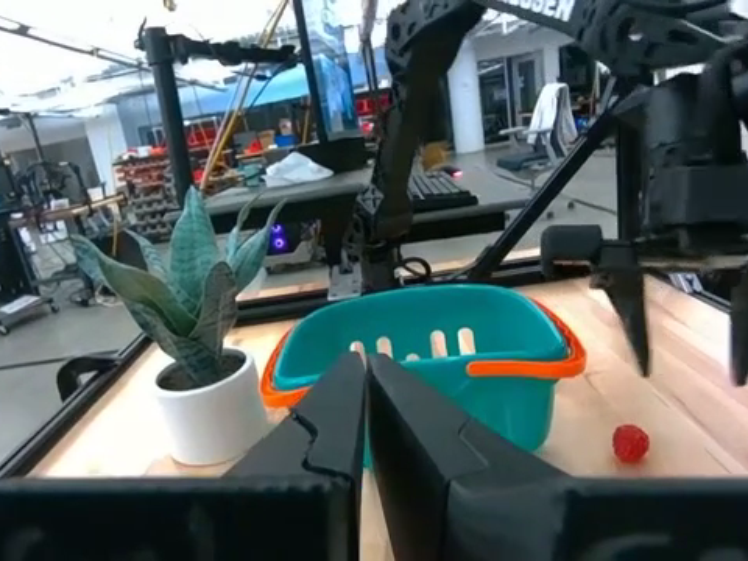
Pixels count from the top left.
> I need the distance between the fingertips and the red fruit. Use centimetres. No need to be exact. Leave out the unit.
36
